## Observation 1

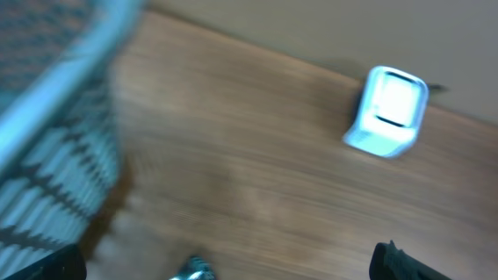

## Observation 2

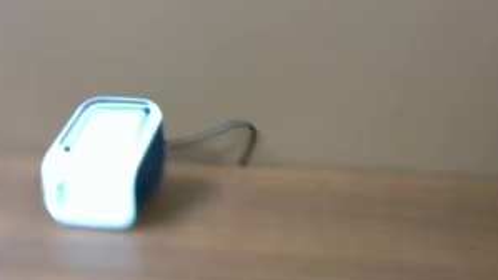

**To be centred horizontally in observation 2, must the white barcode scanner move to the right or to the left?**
right

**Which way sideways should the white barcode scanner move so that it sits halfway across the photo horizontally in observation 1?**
left

